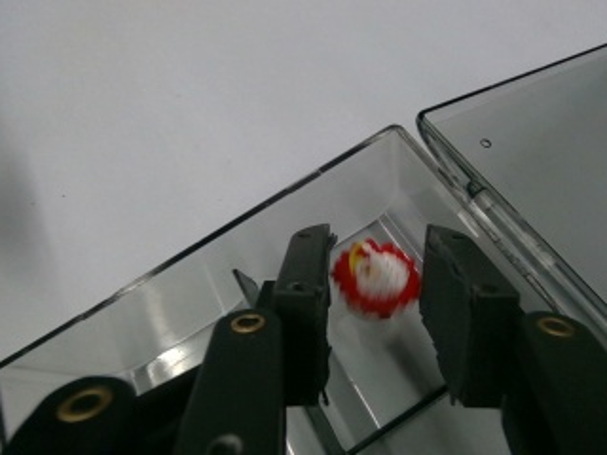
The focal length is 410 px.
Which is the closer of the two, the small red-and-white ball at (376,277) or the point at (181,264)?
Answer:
Of the small red-and-white ball at (376,277) and the point at (181,264), the one in front from the camera's view is the small red-and-white ball at (376,277).
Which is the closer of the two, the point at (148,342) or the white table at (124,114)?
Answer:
Of the point at (148,342) and the white table at (124,114), the one in front from the camera's view is the point at (148,342).
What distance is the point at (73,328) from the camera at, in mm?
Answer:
The point at (73,328) sits 110 millimeters from the camera.
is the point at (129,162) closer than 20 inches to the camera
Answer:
Yep.
